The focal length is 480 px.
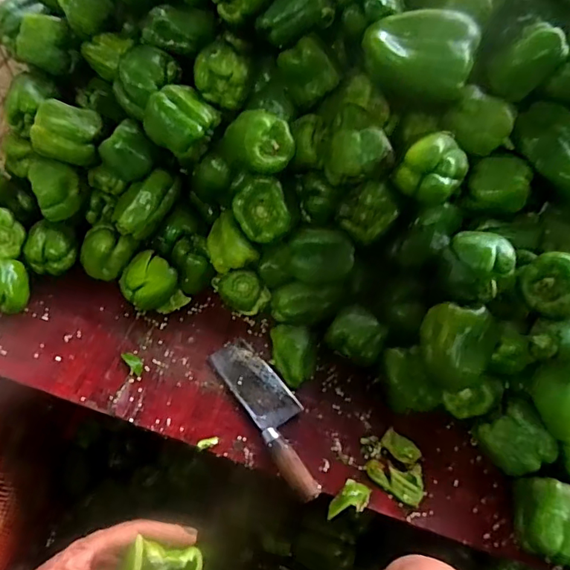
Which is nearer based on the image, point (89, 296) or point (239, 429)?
point (239, 429)

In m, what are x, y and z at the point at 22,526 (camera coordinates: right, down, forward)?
(-0.369, 0.340, 0.610)

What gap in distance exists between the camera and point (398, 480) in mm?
586

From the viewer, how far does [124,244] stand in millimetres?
633

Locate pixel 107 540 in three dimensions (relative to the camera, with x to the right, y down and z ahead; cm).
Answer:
(-13.9, 20.1, 34.8)

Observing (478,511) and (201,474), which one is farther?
(201,474)

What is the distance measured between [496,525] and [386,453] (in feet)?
0.476

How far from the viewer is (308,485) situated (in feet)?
1.768

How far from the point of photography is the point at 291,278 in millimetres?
665

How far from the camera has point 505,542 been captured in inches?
22.61

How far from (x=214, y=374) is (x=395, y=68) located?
0.419 metres

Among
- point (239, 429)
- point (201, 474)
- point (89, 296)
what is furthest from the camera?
point (201, 474)

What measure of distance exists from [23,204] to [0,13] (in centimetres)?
24.9

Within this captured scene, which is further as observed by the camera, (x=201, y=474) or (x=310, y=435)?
(x=201, y=474)

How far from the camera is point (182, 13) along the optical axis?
2.054 feet

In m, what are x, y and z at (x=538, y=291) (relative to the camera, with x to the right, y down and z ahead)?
(0.277, 0.012, 0.586)

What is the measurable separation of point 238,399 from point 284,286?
0.546ft

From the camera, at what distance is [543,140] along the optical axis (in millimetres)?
626

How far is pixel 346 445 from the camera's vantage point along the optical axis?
60.5 centimetres

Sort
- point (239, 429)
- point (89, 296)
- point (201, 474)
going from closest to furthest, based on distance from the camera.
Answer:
point (239, 429), point (89, 296), point (201, 474)

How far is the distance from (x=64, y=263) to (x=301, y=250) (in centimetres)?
32.0

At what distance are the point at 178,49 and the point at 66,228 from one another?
277mm

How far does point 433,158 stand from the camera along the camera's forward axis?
0.577m
